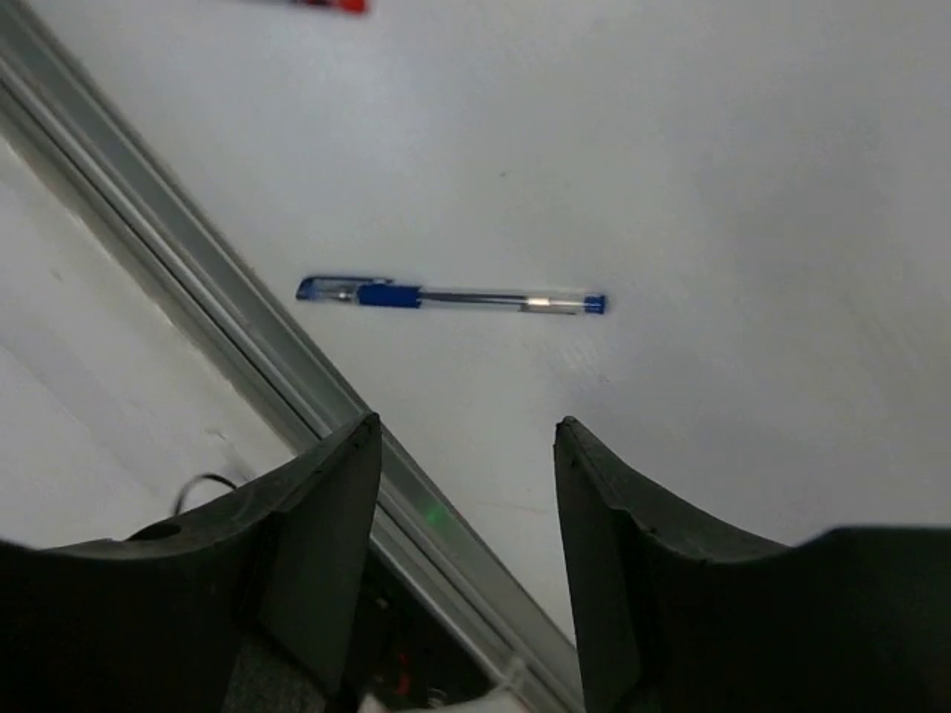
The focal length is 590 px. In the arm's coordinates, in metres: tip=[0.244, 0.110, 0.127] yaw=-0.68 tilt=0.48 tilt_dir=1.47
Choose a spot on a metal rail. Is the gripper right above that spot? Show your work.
Metal rail: pixel (51, 103)
Going straight down, the gripper lands at: (550, 277)
Gap right in the image ≈ -0.255 m
Gap up in the image ≈ 0.064 m
Image right, in the arm's axes = (cos(yaw), sin(yaw)) = (cos(-0.68), sin(-0.68)) = (0.778, -0.629)
Image up, in the arm's axes = (-sin(yaw), cos(yaw)) = (0.629, 0.778)
Move = gap right × image right + gap up × image up = -0.255 × (0.778, -0.629) + 0.064 × (0.629, 0.778) = (-0.158, 0.210) m
Goal = tip + move = (0.244, 0.110) + (-0.158, 0.210) = (0.086, 0.320) m
Distance to move = √((-0.158)² + 0.210²) = 0.263 m
Lined up (within 0.02 m)? 0.263 ≥ 0.02, so no
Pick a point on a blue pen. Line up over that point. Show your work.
Blue pen: pixel (321, 288)
Going straight down, the gripper lands at: (550, 277)
Gap right in the image ≈ -0.110 m
Gap up in the image ≈ -0.015 m
Image right, in the arm's axes = (cos(yaw), sin(yaw)) = (cos(-0.68), sin(-0.68)) = (0.778, -0.629)
Image up, in the arm's axes = (-sin(yaw), cos(yaw)) = (0.629, 0.778)
Move = gap right × image right + gap up × image up = -0.110 × (0.778, -0.629) + (-0.015) × (0.629, 0.778) = (-0.095, 0.058) m
Goal = tip + move = (0.244, 0.110) + (-0.095, 0.058) = (0.149, 0.168) m
Distance to move = √((-0.095)² + 0.058²) = 0.111 m
Already lined up (within 0.02 m)? 0.111 ≥ 0.02, so no
